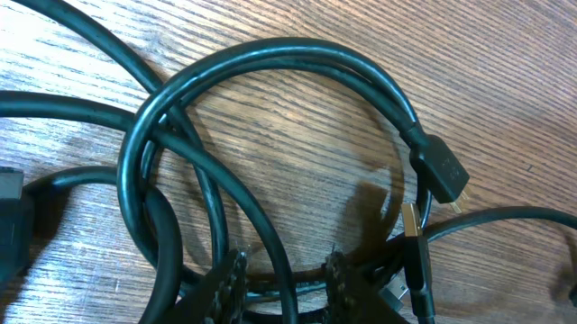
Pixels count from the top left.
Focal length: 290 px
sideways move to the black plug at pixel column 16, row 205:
Left: 7.5 cm.
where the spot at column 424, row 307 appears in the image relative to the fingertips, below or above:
Below.
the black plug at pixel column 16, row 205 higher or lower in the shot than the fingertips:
Higher.
